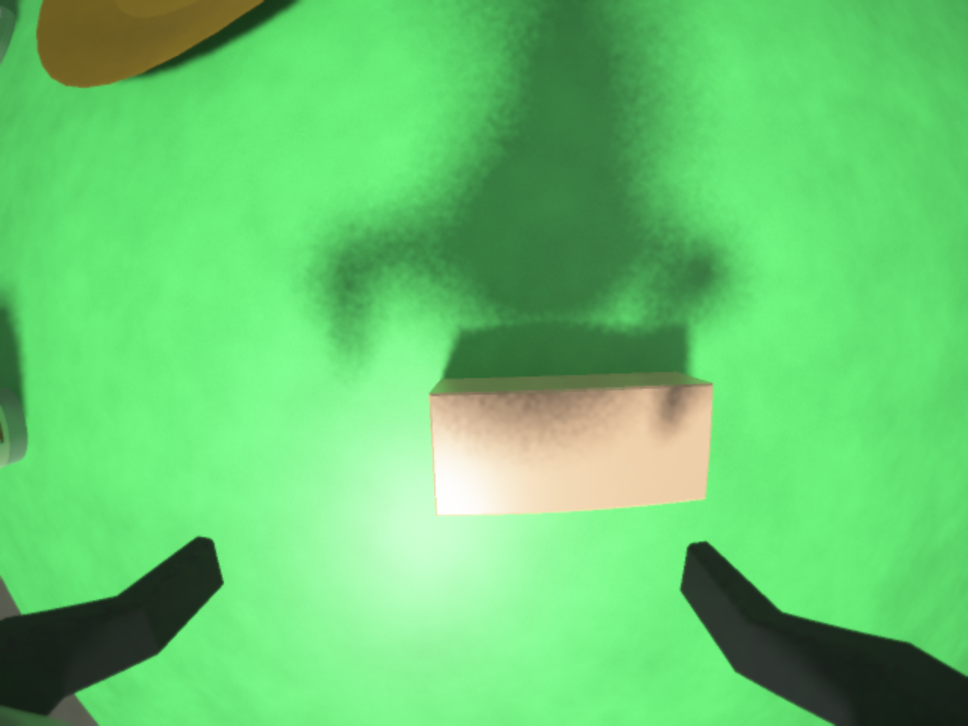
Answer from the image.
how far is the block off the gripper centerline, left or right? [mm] right by 34 mm
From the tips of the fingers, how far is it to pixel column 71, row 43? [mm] 311 mm
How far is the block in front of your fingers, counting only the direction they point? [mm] 51 mm
